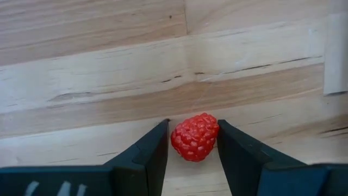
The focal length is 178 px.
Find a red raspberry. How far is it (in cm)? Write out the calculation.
Position in the image: (195, 136)
Endpoints: (179, 153), (215, 117)
Apparent span = √((215 - 179)² + (153 - 117)²) = 51 px
Actual span ≈ 2.8 cm
Depth = focal length × actual span / apparent span = 178 × 2.8 / 51 = 9.8 cm
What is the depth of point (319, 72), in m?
0.099
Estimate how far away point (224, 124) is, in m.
0.099
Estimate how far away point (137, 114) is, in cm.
10.8
